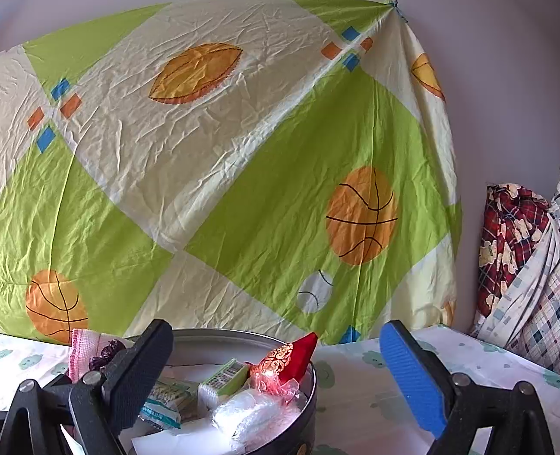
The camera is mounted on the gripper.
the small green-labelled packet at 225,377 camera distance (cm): 23.3
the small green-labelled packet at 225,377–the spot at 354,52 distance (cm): 56.1
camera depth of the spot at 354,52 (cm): 41.7
